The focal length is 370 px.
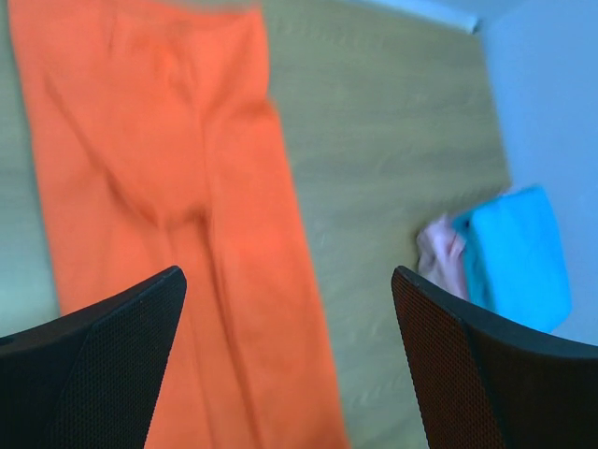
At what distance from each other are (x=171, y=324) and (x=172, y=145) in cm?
25.6

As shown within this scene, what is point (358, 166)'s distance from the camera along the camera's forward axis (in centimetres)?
46.5

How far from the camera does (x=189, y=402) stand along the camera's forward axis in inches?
12.80

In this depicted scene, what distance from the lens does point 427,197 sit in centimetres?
52.4

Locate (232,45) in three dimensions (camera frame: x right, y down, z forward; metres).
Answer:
(-0.076, -0.200, 0.397)

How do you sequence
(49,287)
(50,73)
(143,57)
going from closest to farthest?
1. (49,287)
2. (50,73)
3. (143,57)

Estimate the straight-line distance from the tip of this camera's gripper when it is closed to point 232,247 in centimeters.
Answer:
22.6

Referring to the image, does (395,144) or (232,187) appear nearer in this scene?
(232,187)

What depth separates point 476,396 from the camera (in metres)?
0.078

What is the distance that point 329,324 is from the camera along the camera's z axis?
411 mm

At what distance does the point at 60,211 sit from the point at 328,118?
304mm

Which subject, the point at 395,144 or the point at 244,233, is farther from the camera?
the point at 395,144

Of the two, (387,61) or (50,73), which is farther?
(387,61)

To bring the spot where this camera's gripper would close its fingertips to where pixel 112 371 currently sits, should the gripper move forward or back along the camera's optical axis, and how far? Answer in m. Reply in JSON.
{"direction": "back", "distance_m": 0.055}

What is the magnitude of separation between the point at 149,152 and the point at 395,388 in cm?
38.6

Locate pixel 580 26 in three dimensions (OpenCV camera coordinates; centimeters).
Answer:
(44.1, -31.9, 57.3)

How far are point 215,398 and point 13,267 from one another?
0.199 metres

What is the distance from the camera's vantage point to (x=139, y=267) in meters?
0.320

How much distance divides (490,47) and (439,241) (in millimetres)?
469

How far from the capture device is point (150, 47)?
1.157 ft

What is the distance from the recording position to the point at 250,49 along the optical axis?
40.9 cm

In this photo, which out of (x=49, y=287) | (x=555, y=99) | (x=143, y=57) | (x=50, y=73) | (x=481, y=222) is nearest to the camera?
(x=49, y=287)

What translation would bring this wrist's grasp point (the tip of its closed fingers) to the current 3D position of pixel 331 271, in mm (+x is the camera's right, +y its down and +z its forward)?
(41, 30, 273)

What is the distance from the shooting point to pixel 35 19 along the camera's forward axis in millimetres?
306

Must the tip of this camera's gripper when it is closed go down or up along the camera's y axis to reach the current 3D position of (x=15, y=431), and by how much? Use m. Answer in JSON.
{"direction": "down", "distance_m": 0.018}

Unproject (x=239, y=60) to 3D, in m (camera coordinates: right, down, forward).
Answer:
(-0.068, -0.185, 0.399)

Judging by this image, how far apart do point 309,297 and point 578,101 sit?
55.4 centimetres
